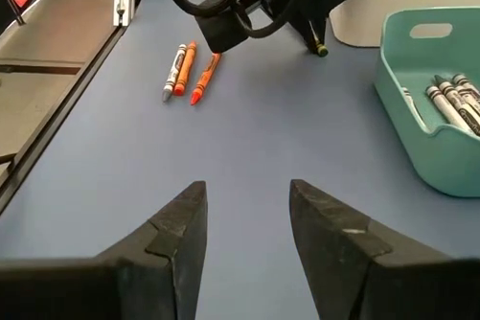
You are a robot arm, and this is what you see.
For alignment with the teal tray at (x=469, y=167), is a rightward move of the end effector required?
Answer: yes
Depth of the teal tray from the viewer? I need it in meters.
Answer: ~0.176 metres
